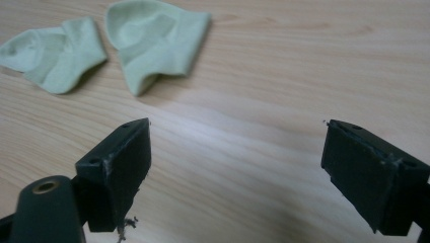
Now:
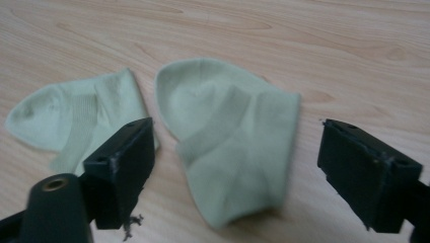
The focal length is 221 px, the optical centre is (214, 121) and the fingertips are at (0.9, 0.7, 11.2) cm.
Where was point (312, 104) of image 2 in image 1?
[222, 22]
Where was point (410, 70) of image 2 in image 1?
out of view
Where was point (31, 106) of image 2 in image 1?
[15, 46]
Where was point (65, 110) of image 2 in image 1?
[40, 46]
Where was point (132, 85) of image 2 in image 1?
[92, 25]
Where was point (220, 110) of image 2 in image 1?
[152, 29]
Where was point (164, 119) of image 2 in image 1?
[112, 41]
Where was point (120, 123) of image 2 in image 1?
[80, 47]
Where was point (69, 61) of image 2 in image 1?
[48, 22]
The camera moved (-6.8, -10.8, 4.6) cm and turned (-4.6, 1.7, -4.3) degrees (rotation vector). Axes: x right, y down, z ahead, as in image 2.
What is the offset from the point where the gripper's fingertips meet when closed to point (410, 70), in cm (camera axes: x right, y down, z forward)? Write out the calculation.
Match in image 1: out of view, so can't triangulate
Estimated depth ≈ 16.9 cm
Right of the camera = (x - centre x) * depth / focal length = (410 - 214) * 16.9 / 221 = 15.0 cm
Down from the camera = (y - centre y) * depth / focal length = (70 - 121) * 16.9 / 221 = -3.9 cm
Offset = (right, down, depth) - fingertips = (15.0, -3.9, 16.9) - (0.9, 0.7, 11.2) = (14.1, -4.6, 5.7) cm
Between the fingers? no
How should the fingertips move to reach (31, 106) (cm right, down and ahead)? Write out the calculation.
Match in image 1: (15, 46)
Lens distortion: small
With the camera's turn undone = (15, 46) rotated by (4.6, -1.7, 4.3) degrees = (3, 7)
Disparity in y = 7 - 106 = -99 px
Pixels from centre = 7 - 121 = -114 px
Depth = (focal length * move down - pixels from centre * move ahead) / disparity = (221 * (-10.8) - (-114) * 4.6) / (-99) = (-2386.8 - (-524.4)) / (-99) = -1862.4 / (-99) = 18.8 cm
Right of the camera ≈ -15.7 cm
Down from the camera ≈ -1.2 cm
Offset = (right, down, depth) - fingertips = (-15.7, -1.2, 18.8) - (0.9, 0.7, 11.2) = (-16.6, -1.9, 7.6) cm
Between the fingers? no
